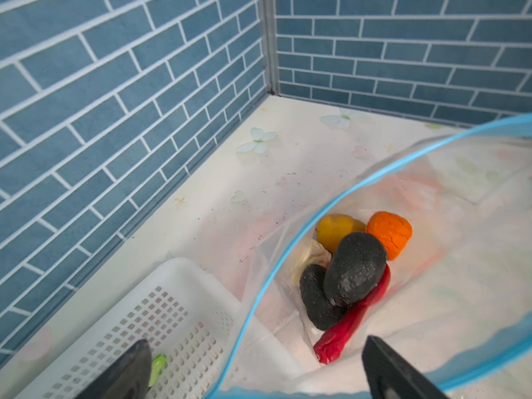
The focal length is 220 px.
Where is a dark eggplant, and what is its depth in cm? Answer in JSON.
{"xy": [359, 259], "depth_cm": 23.1}
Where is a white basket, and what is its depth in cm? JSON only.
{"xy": [177, 311], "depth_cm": 33.3}
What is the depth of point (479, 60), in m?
0.482
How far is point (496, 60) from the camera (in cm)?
46.9
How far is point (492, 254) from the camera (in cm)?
34.8
